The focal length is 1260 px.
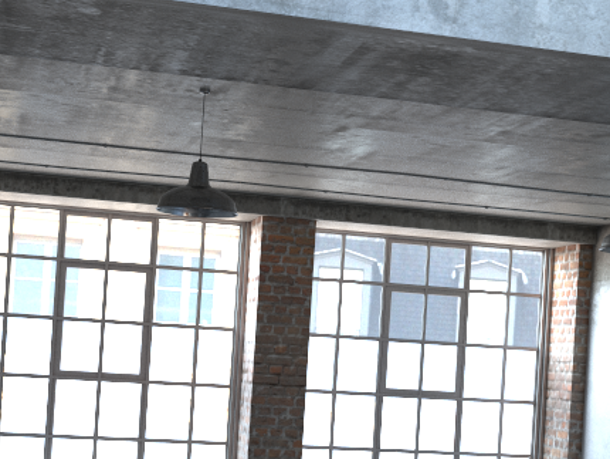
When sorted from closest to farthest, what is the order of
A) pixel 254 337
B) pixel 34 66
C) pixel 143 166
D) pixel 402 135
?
pixel 34 66 < pixel 402 135 < pixel 143 166 < pixel 254 337

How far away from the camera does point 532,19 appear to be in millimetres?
4422

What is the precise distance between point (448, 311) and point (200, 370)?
111 inches

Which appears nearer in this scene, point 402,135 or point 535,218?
point 402,135

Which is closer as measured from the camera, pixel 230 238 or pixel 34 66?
pixel 34 66

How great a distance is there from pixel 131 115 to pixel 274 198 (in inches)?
154

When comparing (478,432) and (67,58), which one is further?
(478,432)

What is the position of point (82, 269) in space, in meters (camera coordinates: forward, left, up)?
(13.03, 2.27, -0.42)

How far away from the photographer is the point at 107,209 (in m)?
13.1

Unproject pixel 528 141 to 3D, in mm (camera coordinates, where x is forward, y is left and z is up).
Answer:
(8765, -1554, 609)

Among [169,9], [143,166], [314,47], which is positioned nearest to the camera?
[169,9]

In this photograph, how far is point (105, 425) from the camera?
1293cm

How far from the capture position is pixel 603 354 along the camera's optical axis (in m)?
12.9

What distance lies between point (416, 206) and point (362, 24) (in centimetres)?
851

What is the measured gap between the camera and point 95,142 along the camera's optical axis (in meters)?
10.1

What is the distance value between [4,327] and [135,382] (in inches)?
55.9

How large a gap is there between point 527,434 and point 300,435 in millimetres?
2879

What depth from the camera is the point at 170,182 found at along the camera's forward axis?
39.8ft

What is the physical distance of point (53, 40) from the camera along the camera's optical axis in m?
4.81

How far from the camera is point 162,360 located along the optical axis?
1312 cm

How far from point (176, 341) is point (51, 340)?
1.27 meters

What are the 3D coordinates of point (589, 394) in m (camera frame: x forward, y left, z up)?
(13.14, -3.02, -1.74)

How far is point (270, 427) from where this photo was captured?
12.5 meters
